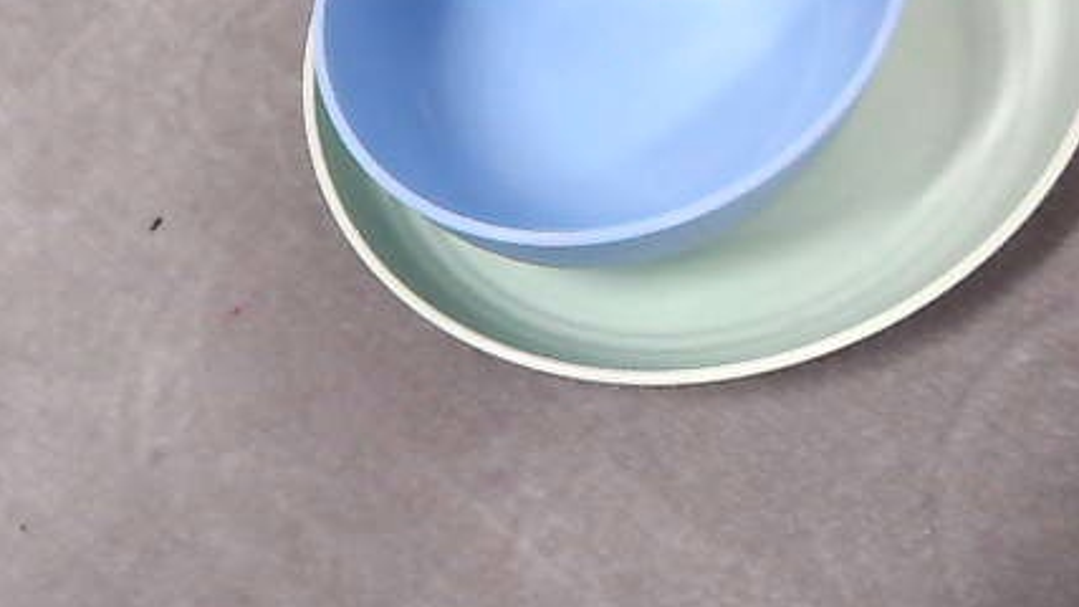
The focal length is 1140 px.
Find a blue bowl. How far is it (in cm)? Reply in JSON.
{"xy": [595, 21], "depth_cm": 31.5}
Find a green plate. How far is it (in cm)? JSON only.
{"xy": [971, 115], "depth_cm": 28.2}
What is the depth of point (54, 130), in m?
0.37
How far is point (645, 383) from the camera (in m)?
0.27
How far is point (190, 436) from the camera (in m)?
0.32
